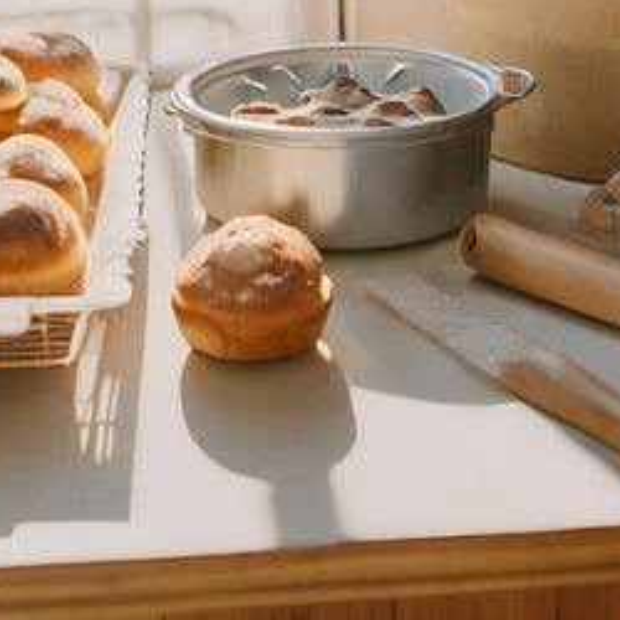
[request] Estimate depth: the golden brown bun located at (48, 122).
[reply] approximately 1.617 meters
